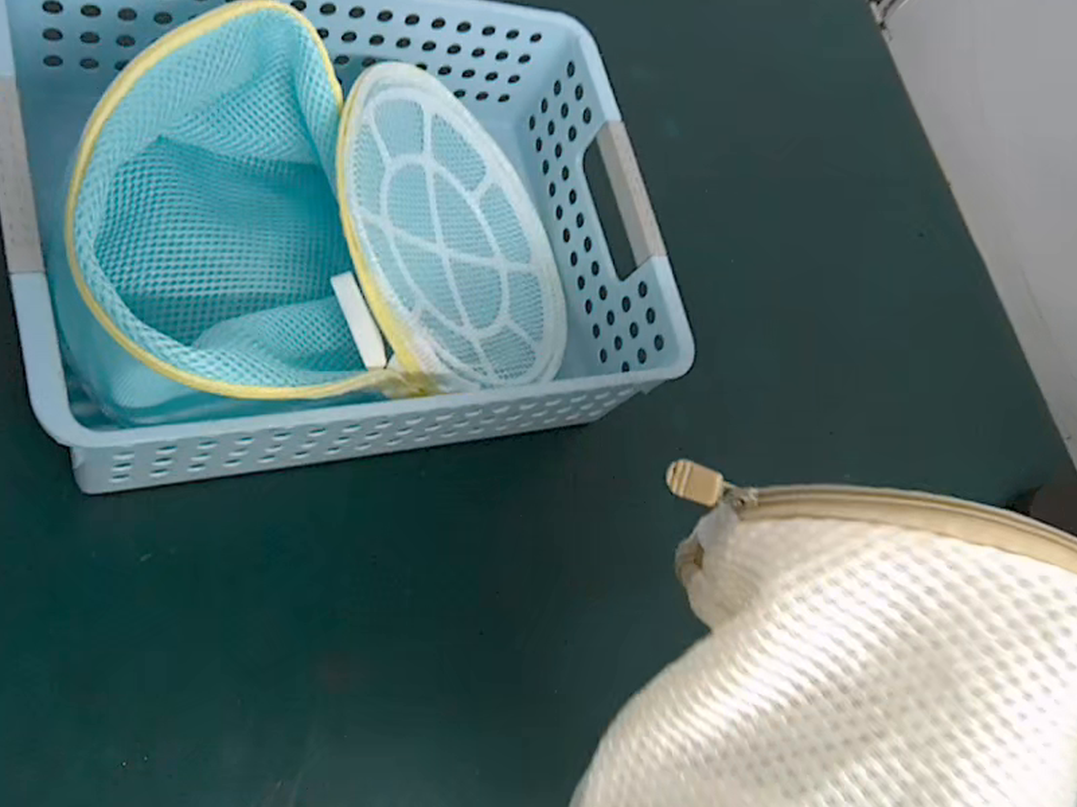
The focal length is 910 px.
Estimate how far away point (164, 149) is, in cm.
42.3
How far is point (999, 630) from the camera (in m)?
0.223
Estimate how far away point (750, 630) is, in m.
0.241
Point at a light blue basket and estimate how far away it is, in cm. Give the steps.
Location: (74, 6)
Edges: (1, 222), (624, 131)
Apparent span = sqrt((624 - 1)^2 + (222 - 131)^2) = 630 px
True span: about 29.9 cm
Depth = focal length * true span / apparent span = 910 * 29.9 / 630 = 43.2 cm
